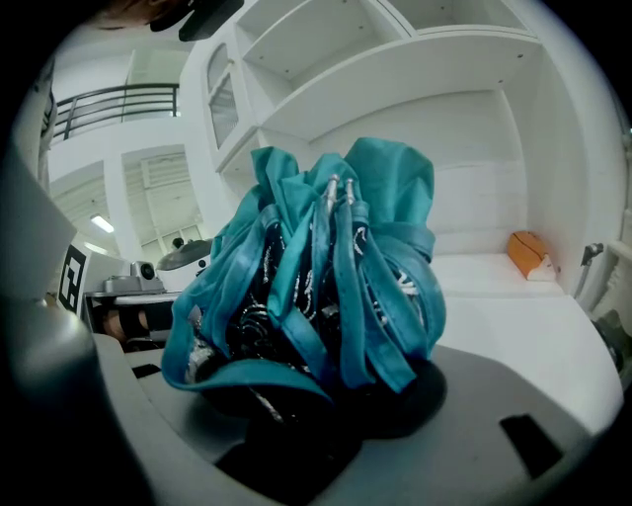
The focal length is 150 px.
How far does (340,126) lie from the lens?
438 millimetres

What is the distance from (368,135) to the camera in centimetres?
40.8

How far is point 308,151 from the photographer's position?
509 millimetres

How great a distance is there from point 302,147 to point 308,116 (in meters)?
0.15

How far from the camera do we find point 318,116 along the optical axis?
0.35 metres

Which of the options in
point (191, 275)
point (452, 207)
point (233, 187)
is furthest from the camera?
point (191, 275)

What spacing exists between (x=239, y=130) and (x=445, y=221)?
700 mm

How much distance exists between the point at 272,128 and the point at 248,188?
309 mm

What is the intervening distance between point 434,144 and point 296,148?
444mm

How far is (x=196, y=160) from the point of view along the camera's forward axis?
113.8 cm

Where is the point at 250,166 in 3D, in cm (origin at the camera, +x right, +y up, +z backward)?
(-27.9, 35.6, -53.3)

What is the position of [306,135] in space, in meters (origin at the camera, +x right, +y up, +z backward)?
(-0.042, 0.429, -0.464)

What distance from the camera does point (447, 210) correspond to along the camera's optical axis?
0.37m

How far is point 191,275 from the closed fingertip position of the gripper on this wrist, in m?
1.09

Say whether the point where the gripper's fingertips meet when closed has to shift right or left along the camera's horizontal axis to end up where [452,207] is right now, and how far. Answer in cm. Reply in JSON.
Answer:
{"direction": "right", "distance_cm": 42.2}

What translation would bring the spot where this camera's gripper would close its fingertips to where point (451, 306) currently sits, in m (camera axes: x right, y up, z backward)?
(0.279, -0.057, -0.128)

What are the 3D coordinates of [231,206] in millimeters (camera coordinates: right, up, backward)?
(-355, 193, -548)

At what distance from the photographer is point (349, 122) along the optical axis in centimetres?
41.6

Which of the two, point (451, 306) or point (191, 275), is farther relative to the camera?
point (191, 275)

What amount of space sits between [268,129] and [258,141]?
47 millimetres

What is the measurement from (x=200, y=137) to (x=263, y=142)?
4.377ft

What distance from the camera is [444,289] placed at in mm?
281

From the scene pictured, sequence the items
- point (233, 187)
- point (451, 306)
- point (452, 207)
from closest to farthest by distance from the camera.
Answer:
point (451, 306)
point (452, 207)
point (233, 187)

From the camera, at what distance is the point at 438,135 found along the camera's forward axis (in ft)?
0.98

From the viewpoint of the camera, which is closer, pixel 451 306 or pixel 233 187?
pixel 451 306

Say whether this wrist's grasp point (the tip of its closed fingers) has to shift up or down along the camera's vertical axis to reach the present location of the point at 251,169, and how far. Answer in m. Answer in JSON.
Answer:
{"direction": "up", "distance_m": 0.413}

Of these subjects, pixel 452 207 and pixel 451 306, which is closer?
pixel 451 306
